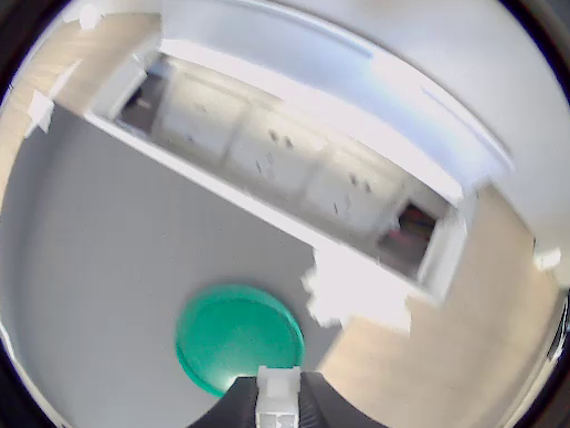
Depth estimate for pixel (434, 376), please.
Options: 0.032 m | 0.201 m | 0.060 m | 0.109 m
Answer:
0.201 m
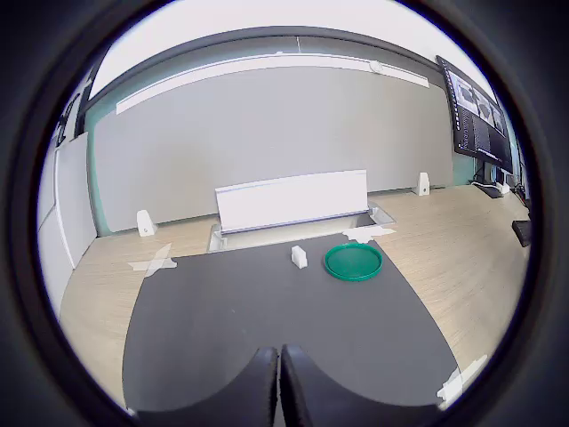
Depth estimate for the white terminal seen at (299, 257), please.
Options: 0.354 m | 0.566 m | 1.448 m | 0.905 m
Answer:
0.354 m
